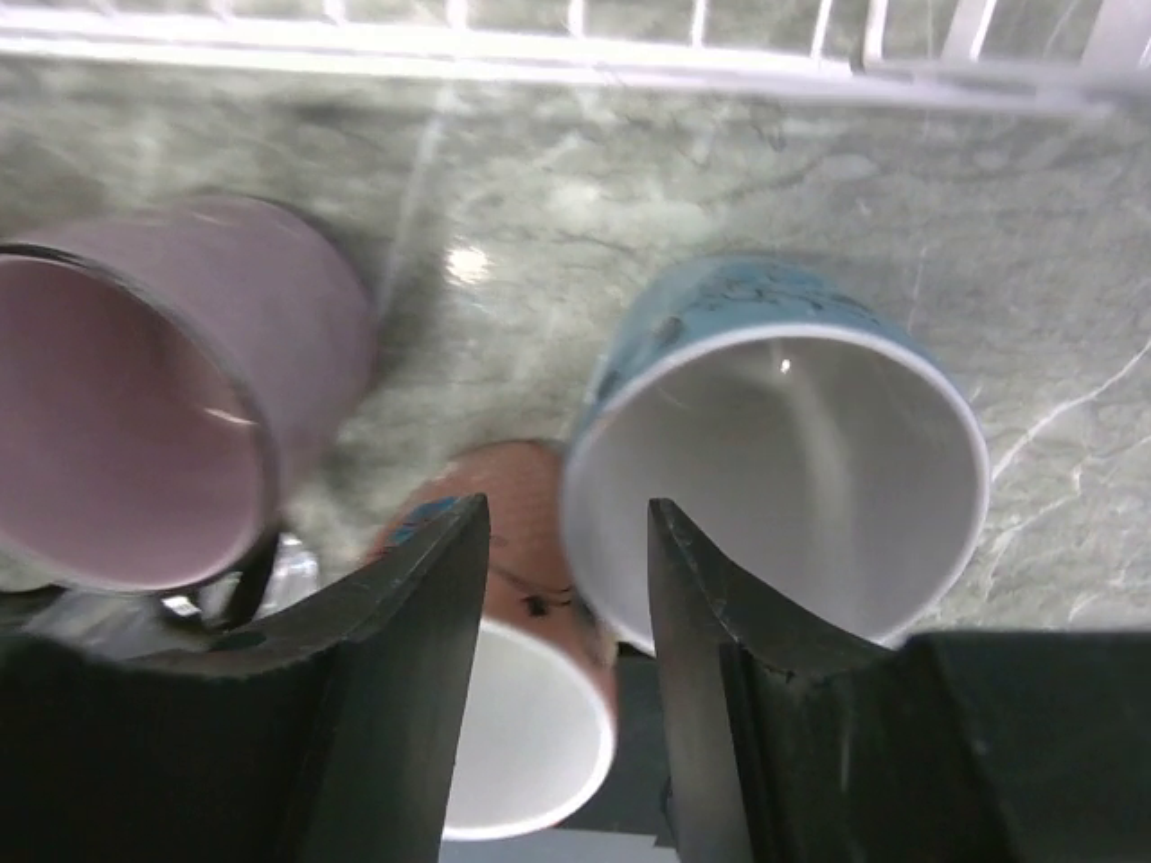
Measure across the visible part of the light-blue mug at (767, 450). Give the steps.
Real span: about 7.5 cm
Edges: (568, 458), (983, 442)
Span in the image = sqrt((983 - 568)^2 + (458 - 442)^2) = 415 px
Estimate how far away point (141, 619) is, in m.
0.206
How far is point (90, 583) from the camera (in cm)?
17.6
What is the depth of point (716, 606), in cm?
8.7
